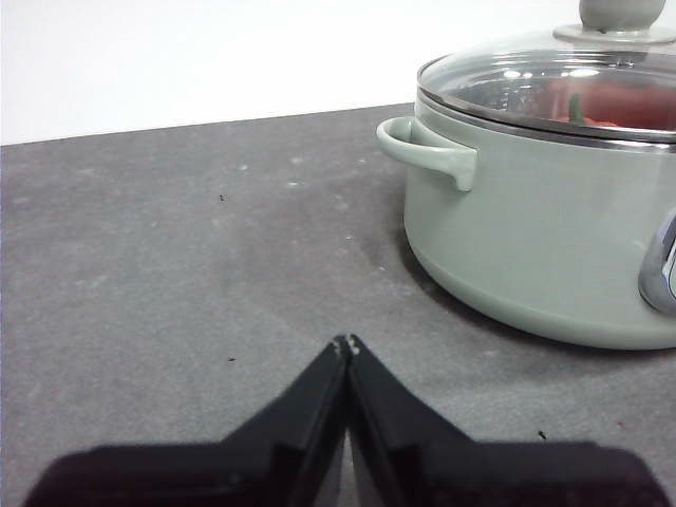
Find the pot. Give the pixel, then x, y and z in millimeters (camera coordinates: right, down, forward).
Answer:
(549, 244), at (106, -5, 251)

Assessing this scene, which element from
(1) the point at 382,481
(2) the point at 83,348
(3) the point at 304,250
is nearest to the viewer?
(1) the point at 382,481

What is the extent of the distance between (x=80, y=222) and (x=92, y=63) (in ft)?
1.001

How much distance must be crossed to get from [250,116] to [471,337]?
55.8cm

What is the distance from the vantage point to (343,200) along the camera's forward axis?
0.488 meters

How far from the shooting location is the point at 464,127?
26.2cm

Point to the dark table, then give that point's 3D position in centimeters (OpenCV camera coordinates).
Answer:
[160, 264], at (-15.1, 0.9, 39.2)

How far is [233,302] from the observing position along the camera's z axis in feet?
1.137

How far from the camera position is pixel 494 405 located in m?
0.262

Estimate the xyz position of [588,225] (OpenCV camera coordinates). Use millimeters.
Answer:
(120, -14, 237)

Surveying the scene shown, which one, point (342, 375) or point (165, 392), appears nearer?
point (342, 375)

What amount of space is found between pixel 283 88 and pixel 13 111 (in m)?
0.368

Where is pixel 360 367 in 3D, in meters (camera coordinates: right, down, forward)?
(0.003, 0.026, 0.108)

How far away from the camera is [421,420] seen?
0.279 feet

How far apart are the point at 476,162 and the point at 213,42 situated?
0.546 metres

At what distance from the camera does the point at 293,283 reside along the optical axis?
1.195 feet

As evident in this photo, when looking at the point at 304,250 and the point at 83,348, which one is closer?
the point at 83,348

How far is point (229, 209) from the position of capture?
47.5cm

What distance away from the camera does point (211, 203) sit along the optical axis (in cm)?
48.8

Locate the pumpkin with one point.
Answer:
(624, 102)
